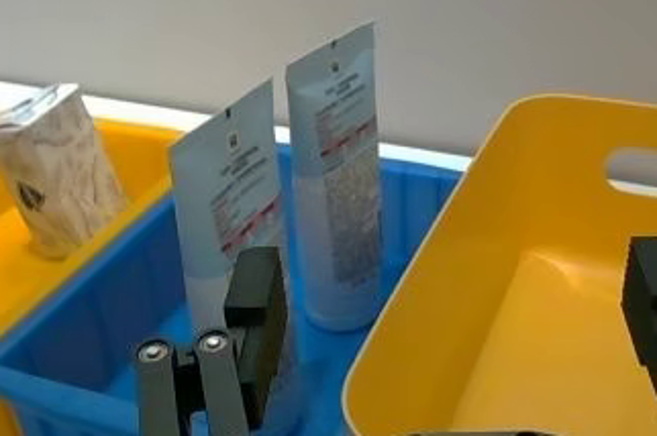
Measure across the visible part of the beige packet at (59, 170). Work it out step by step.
Real size ≈ 6.2 cm
Endpoints: (11, 193), (105, 149)
Size in pixels = √((105 - 11)² + (193 - 149)²) = 104 px
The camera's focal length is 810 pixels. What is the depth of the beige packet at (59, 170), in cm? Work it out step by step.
Distance from the camera = focal length × real size / size in pixels = 810 × 6.2 / 104 = 48.3 cm
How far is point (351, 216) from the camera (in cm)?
42.7
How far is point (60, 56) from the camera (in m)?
0.775
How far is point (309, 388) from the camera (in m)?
0.428
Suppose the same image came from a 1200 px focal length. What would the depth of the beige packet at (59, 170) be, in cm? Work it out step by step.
Distance from the camera = focal length × real size / size in pixels = 1200 × 6.2 / 104 = 71.5 cm
